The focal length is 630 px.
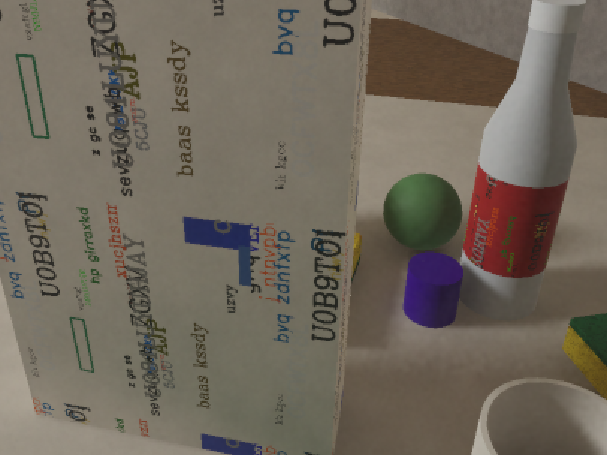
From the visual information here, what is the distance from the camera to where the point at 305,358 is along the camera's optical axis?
0.33 metres

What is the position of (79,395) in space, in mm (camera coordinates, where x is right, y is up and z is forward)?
(-135, -101, 380)

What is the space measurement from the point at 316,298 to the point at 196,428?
129 millimetres

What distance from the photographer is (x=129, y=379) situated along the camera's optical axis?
1.190 feet

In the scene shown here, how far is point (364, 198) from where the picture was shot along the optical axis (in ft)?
2.08

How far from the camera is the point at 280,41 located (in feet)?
0.78

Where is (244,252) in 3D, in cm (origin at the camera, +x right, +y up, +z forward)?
(-2.8, -1.1, 29.7)

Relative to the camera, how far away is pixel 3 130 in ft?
0.94

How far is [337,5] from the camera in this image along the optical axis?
0.23 m

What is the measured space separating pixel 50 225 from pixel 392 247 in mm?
326

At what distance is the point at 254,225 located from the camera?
11.33 inches

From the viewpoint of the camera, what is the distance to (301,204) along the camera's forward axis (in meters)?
0.28

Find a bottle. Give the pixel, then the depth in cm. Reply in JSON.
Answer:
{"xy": [524, 169], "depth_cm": 42.0}

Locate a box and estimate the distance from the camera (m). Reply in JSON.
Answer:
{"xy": [166, 156], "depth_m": 0.276}
